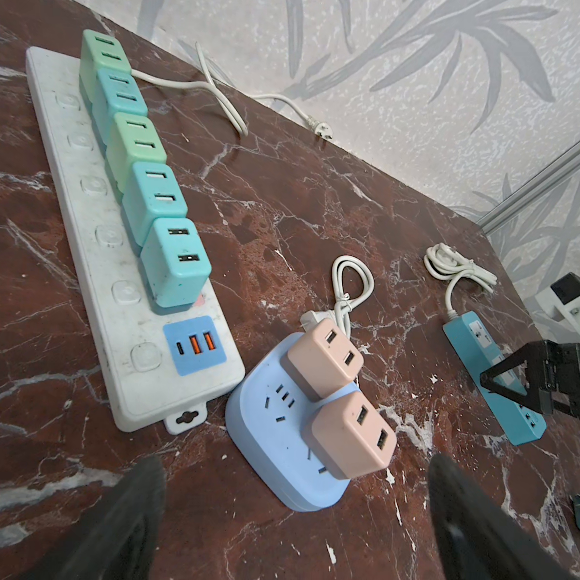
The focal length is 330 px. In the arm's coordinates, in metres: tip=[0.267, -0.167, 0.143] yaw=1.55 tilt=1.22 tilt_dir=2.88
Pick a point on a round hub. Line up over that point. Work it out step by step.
Round hub: at (251, 441)
Going straight down, the gripper lands at: (161, 526)
Error right in the image ≈ 0.040 m
Error up in the image ≈ 0.042 m
Image right, in the arm's axes = (cos(yaw), sin(yaw)) = (cos(1.55), sin(1.55)) = (0.021, 1.000)
Image up, in the arm's axes = (-sin(yaw), cos(yaw)) = (-1.000, 0.021)
Move = error right × image right + error up × image up = 0.040 × (0.021, 1.000) + 0.042 × (-1.000, 0.021) = (-0.041, 0.041) m
Goal = tip + move = (0.267, -0.167) + (-0.041, 0.041) = (0.226, -0.126) m
Distance to move = √((-0.041)² + 0.041²) = 0.058 m
Already lined up (within 0.02 m)? 0.058 ≥ 0.02, so no
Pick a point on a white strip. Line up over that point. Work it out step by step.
White strip: at (135, 311)
Going straight down, the gripper lands at: (161, 526)
Error right in the image ≈ -0.049 m
Error up in the image ≈ 0.100 m
Image right, in the arm's axes = (cos(yaw), sin(yaw)) = (cos(1.55), sin(1.55)) = (0.021, 1.000)
Image up, in the arm's axes = (-sin(yaw), cos(yaw)) = (-1.000, 0.021)
Move = error right × image right + error up × image up = -0.049 × (0.021, 1.000) + 0.100 × (-1.000, 0.021) = (-0.101, -0.047) m
Goal = tip + move = (0.267, -0.167) + (-0.101, -0.047) = (0.166, -0.214) m
Distance to move = √((-0.101)² + (-0.047)²) = 0.111 m
Already lined up (within 0.02 m)? 0.111 ≥ 0.02, so no
